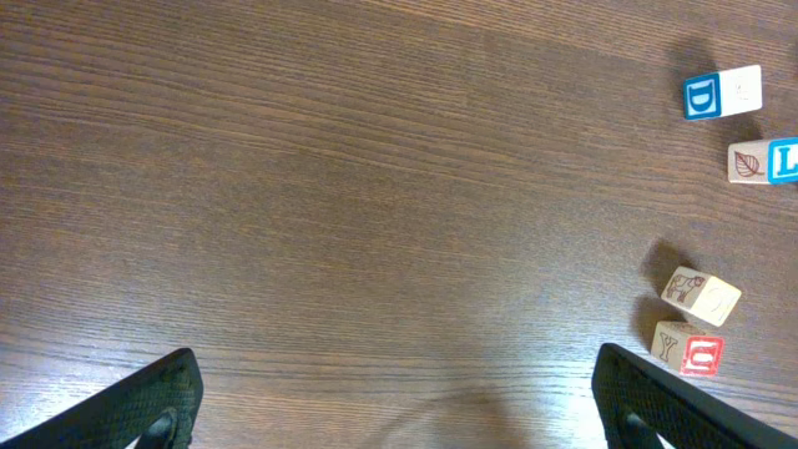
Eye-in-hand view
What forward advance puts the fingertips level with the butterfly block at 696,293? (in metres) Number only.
0.172
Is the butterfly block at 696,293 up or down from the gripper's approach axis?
down
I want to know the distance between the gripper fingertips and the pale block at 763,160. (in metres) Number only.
0.330
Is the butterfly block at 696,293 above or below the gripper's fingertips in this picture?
above
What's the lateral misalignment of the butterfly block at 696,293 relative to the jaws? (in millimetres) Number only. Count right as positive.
218
